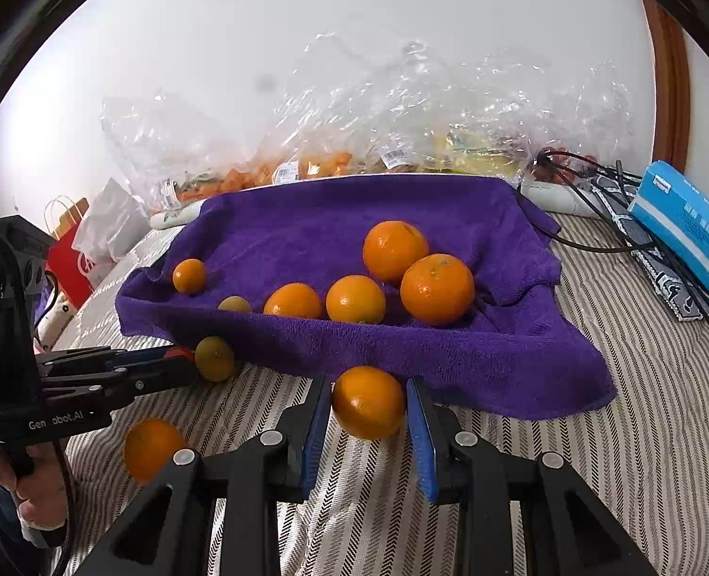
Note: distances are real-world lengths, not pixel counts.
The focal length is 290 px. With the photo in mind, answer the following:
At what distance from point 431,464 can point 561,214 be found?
0.306 m

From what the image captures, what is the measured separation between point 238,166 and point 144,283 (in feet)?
0.988

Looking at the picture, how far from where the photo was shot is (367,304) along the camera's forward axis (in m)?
0.158

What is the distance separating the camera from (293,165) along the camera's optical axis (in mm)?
391

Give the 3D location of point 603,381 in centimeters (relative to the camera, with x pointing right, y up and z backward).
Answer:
(13.2, -4.7, -10.7)

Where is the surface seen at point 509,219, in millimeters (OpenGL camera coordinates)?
(116, 53, -195)

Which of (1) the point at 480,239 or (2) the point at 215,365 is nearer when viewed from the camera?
(2) the point at 215,365

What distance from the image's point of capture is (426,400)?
94 millimetres

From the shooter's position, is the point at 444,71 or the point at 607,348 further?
the point at 444,71

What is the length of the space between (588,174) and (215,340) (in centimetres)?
39.2

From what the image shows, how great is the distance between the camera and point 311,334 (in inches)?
5.49

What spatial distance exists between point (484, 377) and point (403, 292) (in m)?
0.067

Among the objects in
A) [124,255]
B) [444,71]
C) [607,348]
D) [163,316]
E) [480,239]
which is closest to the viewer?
[607,348]

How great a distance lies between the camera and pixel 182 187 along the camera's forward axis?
16.09 inches

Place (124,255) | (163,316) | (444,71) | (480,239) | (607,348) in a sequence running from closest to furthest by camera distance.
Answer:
1. (607,348)
2. (163,316)
3. (480,239)
4. (444,71)
5. (124,255)

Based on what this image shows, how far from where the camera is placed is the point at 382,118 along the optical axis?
344 mm

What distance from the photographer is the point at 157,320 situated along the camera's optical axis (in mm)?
189

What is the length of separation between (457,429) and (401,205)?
0.241m

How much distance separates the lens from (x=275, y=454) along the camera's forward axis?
70mm

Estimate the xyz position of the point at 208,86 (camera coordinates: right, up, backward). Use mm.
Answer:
(-240, 331, -348)

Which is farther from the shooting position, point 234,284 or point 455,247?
point 234,284

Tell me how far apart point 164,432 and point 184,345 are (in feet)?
0.272

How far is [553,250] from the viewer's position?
0.211 m
